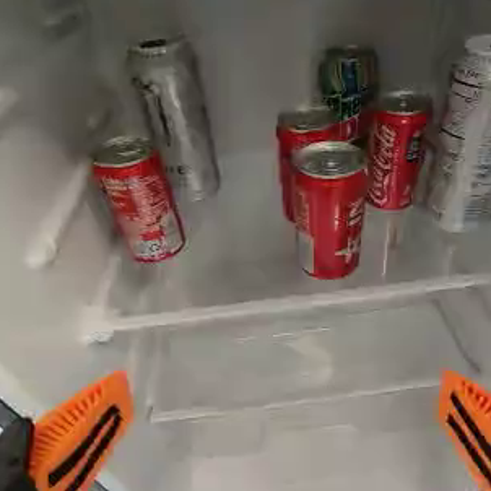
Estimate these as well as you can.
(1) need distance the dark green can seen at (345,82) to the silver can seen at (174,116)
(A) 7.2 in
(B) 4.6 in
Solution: (A) 7.2 in
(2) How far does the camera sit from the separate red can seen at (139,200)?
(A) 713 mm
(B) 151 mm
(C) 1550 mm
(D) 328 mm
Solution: (D) 328 mm
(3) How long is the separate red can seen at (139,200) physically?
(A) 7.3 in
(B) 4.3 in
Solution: (B) 4.3 in
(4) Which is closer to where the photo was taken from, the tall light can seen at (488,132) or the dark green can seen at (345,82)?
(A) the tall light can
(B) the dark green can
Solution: (A) the tall light can
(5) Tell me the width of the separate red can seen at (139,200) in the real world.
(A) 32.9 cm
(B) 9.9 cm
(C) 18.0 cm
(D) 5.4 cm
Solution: (D) 5.4 cm
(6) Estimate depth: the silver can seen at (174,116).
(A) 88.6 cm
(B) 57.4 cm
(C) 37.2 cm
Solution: (C) 37.2 cm
